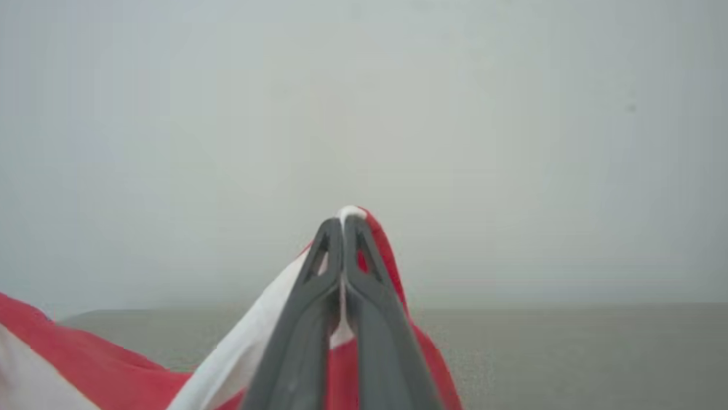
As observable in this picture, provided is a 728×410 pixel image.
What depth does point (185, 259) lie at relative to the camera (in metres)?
0.727

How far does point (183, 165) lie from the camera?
0.665 meters

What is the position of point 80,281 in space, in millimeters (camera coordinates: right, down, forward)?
(-686, 184, 818)

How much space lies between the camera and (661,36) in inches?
17.93

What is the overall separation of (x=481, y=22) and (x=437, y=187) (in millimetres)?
240

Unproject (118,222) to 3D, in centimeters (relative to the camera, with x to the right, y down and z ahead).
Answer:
(-52.7, 3.7, 74.0)

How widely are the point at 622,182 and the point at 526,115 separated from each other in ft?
0.553

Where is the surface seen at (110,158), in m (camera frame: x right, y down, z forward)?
(-0.512, -0.094, 0.698)

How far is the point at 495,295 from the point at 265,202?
1.440 feet

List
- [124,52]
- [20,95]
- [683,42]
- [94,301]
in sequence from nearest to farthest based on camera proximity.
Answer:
[683,42], [124,52], [20,95], [94,301]

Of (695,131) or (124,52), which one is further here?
(124,52)

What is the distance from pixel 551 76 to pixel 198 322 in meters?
0.611

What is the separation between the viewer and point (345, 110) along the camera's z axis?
1.870 ft

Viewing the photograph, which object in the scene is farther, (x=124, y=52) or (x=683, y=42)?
(x=124, y=52)

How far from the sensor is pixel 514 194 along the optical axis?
1.800ft

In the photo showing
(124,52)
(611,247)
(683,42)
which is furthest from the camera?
(124,52)

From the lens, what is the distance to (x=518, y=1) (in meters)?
0.480

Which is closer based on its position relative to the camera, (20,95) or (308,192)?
(308,192)

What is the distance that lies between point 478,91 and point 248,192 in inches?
16.74

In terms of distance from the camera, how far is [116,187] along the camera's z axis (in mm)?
715

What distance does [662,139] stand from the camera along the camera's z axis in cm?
48.6

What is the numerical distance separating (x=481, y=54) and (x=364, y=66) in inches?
6.70

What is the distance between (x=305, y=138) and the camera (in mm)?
598
